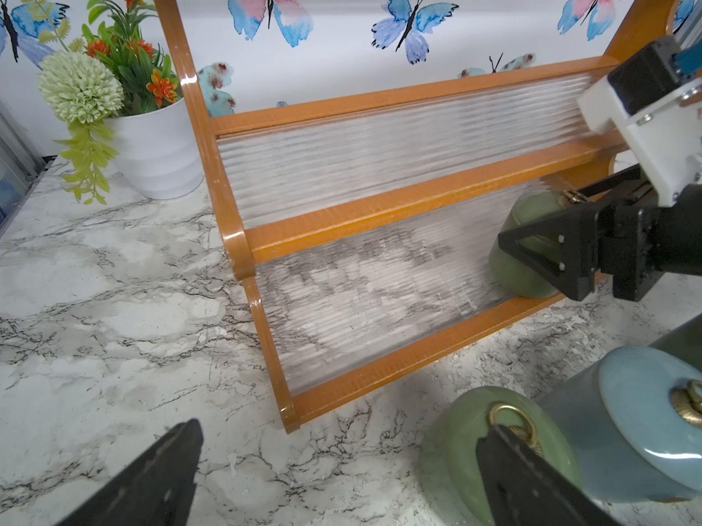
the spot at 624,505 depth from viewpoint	8.9 in
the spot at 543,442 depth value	6.7 in
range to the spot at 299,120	9.1 in
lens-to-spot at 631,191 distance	8.3 in
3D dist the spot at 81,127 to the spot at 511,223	16.2 in
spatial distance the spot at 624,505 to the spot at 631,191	8.5 in
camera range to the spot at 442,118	10.1 in
